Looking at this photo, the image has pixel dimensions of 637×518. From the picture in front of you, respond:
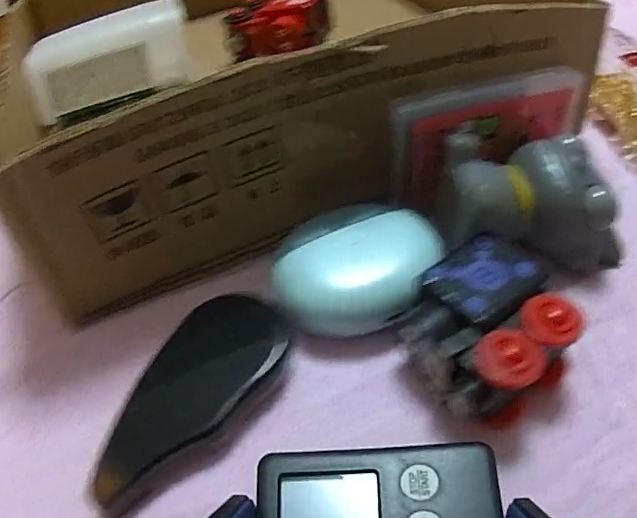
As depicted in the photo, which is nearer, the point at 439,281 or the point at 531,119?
the point at 439,281

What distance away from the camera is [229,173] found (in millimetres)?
194

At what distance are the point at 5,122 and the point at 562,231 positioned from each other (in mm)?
212

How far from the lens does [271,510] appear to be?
0.443 ft

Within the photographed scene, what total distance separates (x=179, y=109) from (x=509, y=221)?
0.375 feet

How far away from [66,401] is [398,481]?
119mm

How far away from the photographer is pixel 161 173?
182mm

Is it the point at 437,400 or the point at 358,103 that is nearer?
the point at 437,400

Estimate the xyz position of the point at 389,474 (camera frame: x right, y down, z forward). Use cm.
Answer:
(1.8, 5.4, 13.8)

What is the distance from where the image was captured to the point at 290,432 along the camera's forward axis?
0.558ft

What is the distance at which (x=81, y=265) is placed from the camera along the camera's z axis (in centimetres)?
19.0

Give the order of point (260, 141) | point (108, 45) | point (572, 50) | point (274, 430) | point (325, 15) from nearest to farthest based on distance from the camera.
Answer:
1. point (274, 430)
2. point (260, 141)
3. point (572, 50)
4. point (108, 45)
5. point (325, 15)

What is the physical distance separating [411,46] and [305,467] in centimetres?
14.0

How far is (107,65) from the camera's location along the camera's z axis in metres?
0.26

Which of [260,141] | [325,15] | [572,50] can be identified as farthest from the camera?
[325,15]

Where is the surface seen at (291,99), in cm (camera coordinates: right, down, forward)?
(-0.9, -5.3, 18.5)

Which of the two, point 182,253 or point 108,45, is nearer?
point 182,253

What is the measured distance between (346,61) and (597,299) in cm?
12.4

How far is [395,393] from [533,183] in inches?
3.48

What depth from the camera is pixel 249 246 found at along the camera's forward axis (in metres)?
0.22

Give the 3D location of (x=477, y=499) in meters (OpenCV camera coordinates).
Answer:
(0.039, 0.059, 0.131)

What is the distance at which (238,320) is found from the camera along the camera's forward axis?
188mm

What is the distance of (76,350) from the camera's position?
0.20m
